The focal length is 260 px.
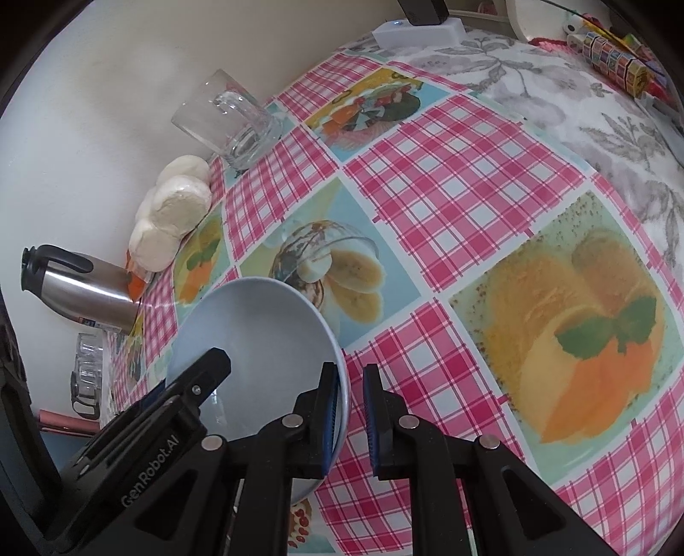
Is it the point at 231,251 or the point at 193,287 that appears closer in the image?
the point at 231,251

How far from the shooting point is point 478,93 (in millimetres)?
142

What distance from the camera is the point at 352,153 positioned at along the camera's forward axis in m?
0.183

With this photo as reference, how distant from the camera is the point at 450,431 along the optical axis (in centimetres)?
10.8

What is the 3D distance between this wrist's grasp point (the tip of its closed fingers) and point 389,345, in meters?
0.026

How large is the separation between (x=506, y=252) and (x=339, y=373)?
0.101 m

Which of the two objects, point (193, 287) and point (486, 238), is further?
point (193, 287)

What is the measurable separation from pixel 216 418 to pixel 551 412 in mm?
185

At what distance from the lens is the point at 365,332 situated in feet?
0.471

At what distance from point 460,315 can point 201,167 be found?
0.350 metres

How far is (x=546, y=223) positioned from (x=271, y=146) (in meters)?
0.277

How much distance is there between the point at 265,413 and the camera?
0.464 ft

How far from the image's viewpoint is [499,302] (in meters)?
0.112

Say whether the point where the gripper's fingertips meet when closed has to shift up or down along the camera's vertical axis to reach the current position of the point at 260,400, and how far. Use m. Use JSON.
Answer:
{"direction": "down", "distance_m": 0.023}

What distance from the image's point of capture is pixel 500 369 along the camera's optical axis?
10.4 centimetres

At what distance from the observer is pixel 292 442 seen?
6.9 centimetres

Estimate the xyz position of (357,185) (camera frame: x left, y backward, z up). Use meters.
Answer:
(-0.008, -0.172, 0.081)

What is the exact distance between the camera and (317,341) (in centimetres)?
12.9

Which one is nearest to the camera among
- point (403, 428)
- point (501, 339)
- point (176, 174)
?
point (403, 428)

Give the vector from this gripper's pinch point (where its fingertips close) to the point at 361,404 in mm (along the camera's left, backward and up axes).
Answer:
(-7, -6, -19)

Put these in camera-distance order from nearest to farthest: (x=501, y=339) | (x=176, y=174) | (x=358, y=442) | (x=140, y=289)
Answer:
(x=501, y=339) < (x=358, y=442) < (x=176, y=174) < (x=140, y=289)

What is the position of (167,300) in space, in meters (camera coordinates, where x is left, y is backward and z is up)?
(0.234, -0.286, 0.002)

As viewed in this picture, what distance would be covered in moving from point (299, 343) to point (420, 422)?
0.080m

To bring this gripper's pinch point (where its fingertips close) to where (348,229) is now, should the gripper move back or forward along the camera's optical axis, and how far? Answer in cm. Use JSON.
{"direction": "forward", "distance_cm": 3.7}

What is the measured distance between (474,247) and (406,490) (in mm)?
132

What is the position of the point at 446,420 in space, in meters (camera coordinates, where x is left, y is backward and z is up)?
(-0.048, -0.111, -0.057)

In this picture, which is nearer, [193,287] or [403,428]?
[403,428]
